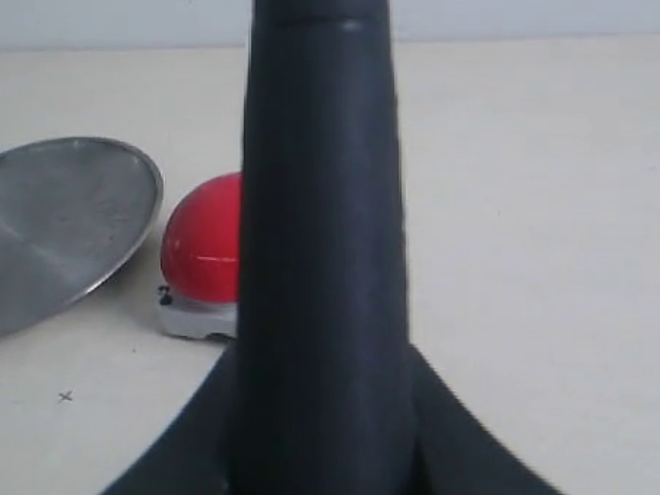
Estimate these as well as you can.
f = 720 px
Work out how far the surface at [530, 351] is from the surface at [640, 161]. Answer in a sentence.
They're about 6.8 inches apart.

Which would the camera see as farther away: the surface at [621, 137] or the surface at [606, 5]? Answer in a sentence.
The surface at [606, 5] is deeper.

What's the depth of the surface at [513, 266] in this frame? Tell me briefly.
Roughly 16.1 inches.

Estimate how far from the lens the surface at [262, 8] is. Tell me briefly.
3.3 inches from the camera.

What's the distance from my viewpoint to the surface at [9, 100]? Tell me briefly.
25.1 inches, roughly.

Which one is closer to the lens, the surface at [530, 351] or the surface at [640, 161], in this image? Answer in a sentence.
That would be the surface at [530, 351].

